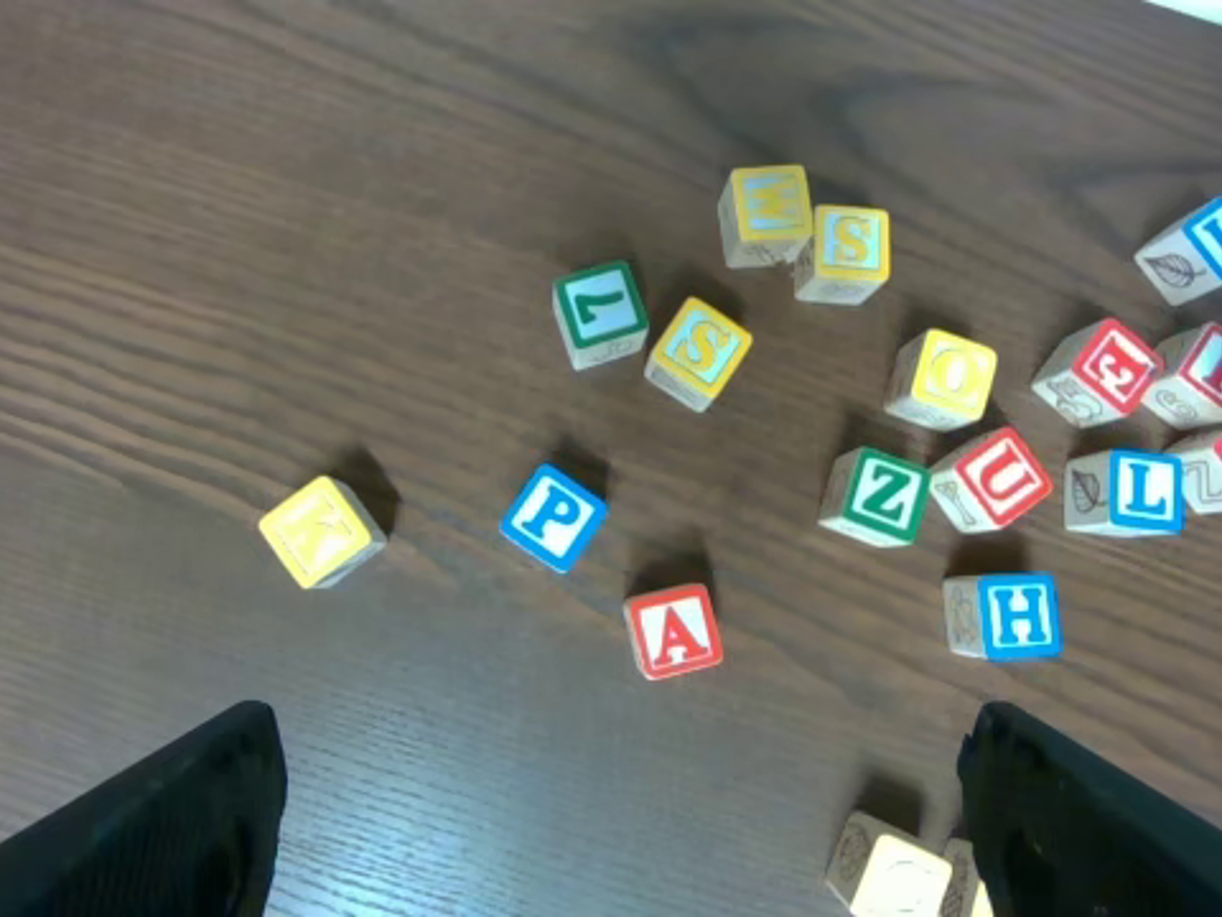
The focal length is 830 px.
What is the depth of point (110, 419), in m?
0.328
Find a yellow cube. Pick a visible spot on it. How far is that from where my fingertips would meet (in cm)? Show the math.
Where the fingertips would meet: at (608, 751), depth ~ 9.5 cm
Yellow cube: at (319, 531), depth ~ 29.7 cm
Ahead = object depth - fingertip depth = 29.7 - 9.5 = 20.2 cm
Right of the fingertips ~ -10.6 cm
Down from the fingertips ~ -0.8 cm
Straight-line distance = sqrt(ahead**2 + right**2 + down**2) = sqrt(20.2**2 + (-10.6)**2 + (-0.8)**2) = 22.8 cm
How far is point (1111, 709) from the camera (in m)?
0.337
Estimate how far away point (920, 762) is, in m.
0.329
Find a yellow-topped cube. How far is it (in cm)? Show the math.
Position in the image: (767, 225)
Opposite edges: (765, 166), (765, 266)
Size in the image = 266 - 166 = 100 px
True size ~ 3.9 cm
Depth = focal length * true size / size in the image = 830 * 3.9 / 100 = 32.4 cm
